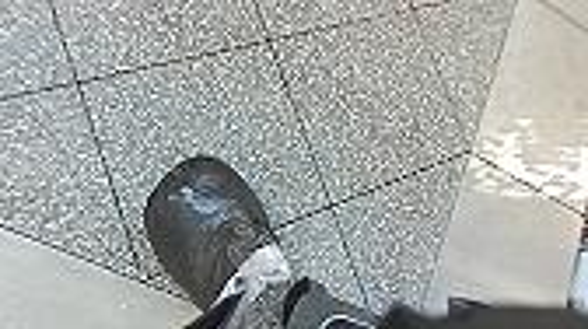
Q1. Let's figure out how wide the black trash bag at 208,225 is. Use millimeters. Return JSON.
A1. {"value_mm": 258}

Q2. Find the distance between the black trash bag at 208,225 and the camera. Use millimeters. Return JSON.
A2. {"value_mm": 709}

